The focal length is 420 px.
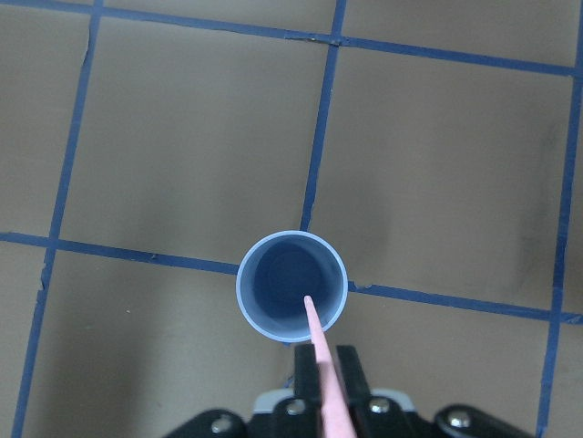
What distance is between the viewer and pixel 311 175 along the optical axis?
0.408 meters

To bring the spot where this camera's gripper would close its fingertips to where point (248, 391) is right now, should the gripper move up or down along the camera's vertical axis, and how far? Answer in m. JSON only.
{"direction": "down", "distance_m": 0.102}

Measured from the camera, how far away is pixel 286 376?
0.397 meters

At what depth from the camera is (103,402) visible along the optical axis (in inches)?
15.75

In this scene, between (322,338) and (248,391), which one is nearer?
(322,338)

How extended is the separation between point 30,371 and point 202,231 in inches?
8.38

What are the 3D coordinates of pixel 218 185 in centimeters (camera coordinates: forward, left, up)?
(41.0, 7.2, 3.4)

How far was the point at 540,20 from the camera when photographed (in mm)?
411

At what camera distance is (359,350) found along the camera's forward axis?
0.396m

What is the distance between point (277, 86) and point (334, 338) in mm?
248

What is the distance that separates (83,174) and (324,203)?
0.237m

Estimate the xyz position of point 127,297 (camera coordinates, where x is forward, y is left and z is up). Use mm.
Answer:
(406, 158, -73)

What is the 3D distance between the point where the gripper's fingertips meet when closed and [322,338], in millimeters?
19

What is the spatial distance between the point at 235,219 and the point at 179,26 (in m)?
0.199

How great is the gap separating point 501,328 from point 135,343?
345 mm

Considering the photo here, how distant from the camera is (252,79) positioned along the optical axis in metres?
0.414

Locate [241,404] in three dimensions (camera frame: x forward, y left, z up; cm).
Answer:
(39.6, 4.8, -17.2)

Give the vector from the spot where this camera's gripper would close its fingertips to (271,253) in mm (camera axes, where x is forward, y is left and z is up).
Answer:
(227, 31, 28)

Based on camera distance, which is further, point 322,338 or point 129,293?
point 129,293

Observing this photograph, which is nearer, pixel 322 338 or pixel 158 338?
pixel 322 338

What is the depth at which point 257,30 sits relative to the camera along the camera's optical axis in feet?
1.368

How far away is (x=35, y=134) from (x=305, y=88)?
10.66 inches

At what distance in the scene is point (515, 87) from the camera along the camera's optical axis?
16.07 inches

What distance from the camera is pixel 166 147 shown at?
41.3 centimetres

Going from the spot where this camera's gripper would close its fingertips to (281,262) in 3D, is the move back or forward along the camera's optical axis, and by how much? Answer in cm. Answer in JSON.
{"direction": "forward", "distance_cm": 24.1}
